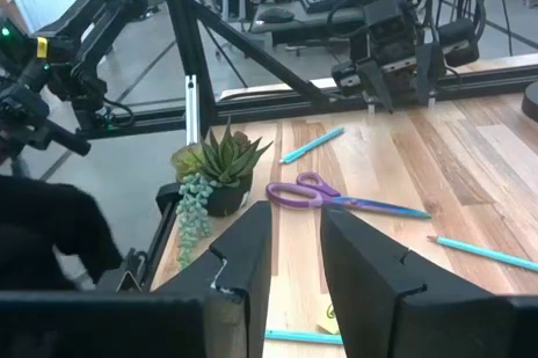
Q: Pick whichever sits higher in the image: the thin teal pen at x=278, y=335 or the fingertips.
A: The fingertips
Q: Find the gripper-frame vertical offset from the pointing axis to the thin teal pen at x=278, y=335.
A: 0.222 m down
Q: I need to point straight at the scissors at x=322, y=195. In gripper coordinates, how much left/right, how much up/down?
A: 0.069 m right, then 0.172 m down
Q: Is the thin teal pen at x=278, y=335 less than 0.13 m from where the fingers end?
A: No
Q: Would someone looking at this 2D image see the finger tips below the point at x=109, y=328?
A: No
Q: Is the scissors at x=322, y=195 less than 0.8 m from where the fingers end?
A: Yes
